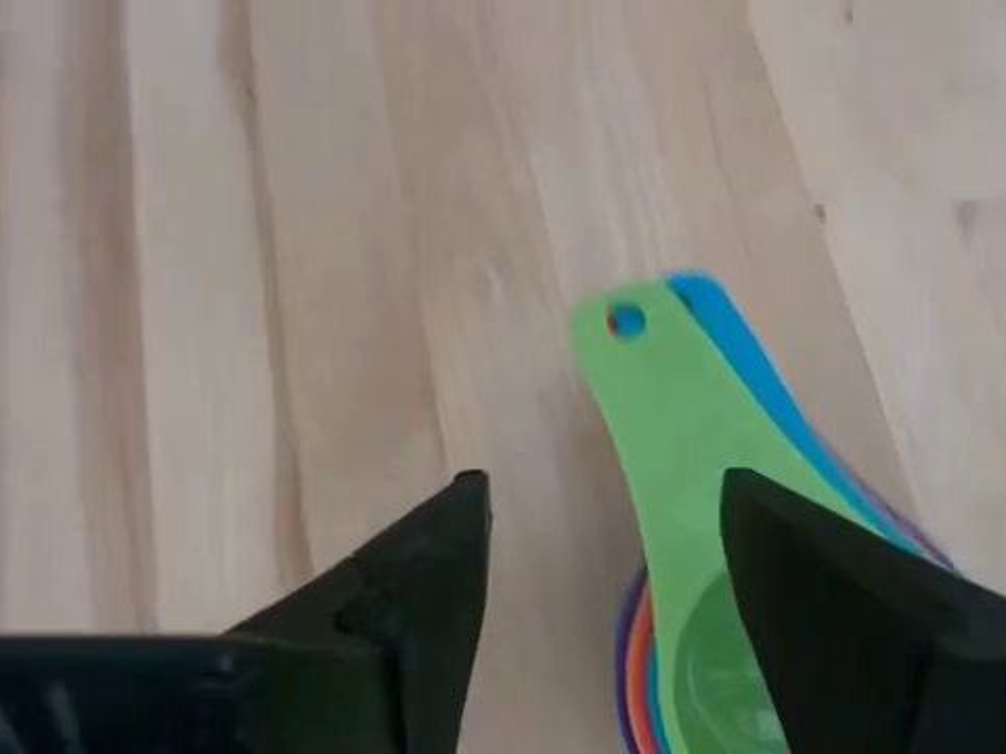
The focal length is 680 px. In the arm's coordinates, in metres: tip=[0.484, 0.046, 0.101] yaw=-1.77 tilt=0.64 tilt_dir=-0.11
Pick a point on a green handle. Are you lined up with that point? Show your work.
Green handle: at (671, 453)
Where the gripper would land if it went straight down: (595, 535)
Error right in the image ≈ 0.017 m
Error up in the image ≈ 0.014 m
Image right, in the arm's axes = (cos(yaw), sin(yaw)) = (cos(-1.77), sin(-1.77)) = (-0.198, -0.980)
Image up, in the arm's axes = (-sin(yaw), cos(yaw)) = (0.980, -0.198)
Move = error right × image right + error up × image up = 0.017 × (-0.198, -0.980) + 0.014 × (0.980, -0.198) = (0.010, -0.019) m
Goal = tip + move = (0.484, 0.046) + (0.010, -0.019) = (0.494, 0.027) m
Length of the move = √(0.010² + (-0.019)²) = 0.021 m
Lined up (within 0.02 m)? 0.021 ≥ 0.02, so no
